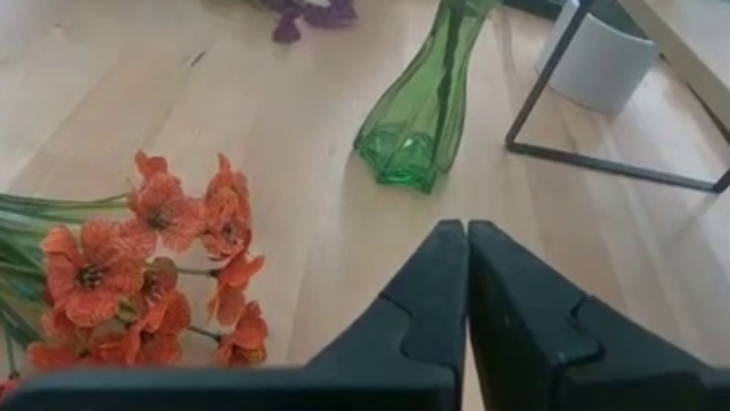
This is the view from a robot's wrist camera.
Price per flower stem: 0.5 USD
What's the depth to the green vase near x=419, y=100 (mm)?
~347 mm
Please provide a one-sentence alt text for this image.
A dark gripper is positioned above a pale wooden surface with orange flowers, a green glass vase and a black-framed object.
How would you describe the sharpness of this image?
The image is somewhat soft and lacks fine detail.
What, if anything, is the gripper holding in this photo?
Nothing
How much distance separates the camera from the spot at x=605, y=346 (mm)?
~64 mm
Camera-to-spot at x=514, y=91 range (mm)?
~500 mm
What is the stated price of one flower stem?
The stated price of one flower stem is 0.5 USD.
